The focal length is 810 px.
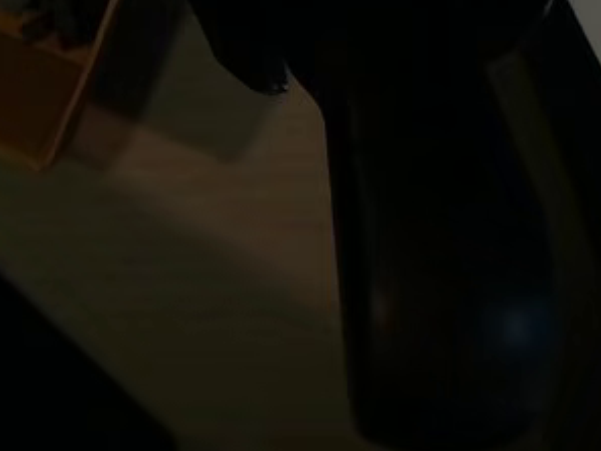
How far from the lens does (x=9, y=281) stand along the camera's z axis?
0.957m

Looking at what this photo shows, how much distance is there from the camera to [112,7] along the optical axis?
594mm

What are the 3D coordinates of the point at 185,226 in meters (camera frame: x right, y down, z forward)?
(-0.131, 0.000, 0.922)

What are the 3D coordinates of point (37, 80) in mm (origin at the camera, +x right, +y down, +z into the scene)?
(-240, -133, 728)

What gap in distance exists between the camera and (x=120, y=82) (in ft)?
2.672

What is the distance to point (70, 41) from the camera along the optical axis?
728 millimetres

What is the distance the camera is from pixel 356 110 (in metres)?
0.067

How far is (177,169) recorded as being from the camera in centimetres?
87.5

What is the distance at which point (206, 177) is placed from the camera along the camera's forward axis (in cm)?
87.8

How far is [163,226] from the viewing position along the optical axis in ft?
3.031

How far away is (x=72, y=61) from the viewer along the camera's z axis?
2.492 feet
